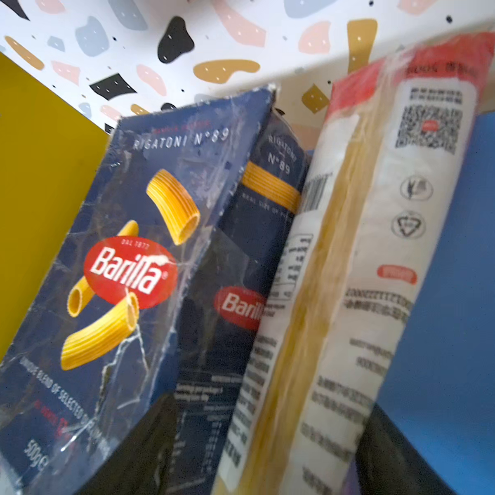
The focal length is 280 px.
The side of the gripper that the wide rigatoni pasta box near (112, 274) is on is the left.
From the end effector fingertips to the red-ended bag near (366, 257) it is 6 centimeters.
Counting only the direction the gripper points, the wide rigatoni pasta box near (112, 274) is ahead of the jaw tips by 7 centimeters.
